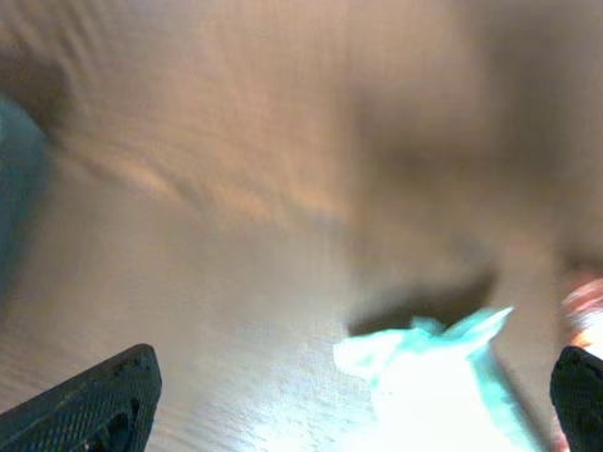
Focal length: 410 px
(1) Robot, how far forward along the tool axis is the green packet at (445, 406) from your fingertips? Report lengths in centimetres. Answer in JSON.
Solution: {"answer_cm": 8.5}
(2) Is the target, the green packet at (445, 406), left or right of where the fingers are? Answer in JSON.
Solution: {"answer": "right"}
